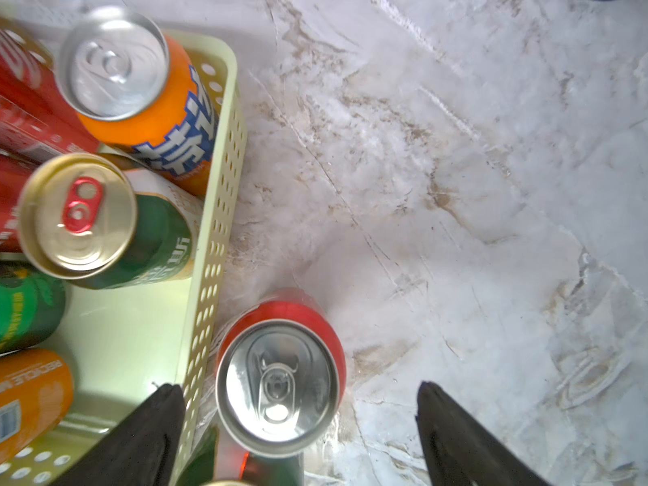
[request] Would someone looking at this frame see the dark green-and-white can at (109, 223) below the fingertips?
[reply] No.
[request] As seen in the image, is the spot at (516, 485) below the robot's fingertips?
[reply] Yes.
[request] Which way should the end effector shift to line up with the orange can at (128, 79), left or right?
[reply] Left, judging by the image.
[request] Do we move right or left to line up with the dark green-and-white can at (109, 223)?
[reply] I'm going with left.
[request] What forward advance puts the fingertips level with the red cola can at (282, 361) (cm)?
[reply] The red cola can at (282, 361): 2.5 cm.
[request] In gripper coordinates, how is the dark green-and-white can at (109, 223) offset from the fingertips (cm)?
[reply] You'd move 8.8 cm to the left, 3.9 cm up and 5.1 cm forward.
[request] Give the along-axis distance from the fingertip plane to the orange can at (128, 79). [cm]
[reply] Approximately 8.6 cm.
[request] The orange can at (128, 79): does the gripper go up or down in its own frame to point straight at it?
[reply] In the tool frame, the vertical direction toward the orange can at (128, 79) is up.
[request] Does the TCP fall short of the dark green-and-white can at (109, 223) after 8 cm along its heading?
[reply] no
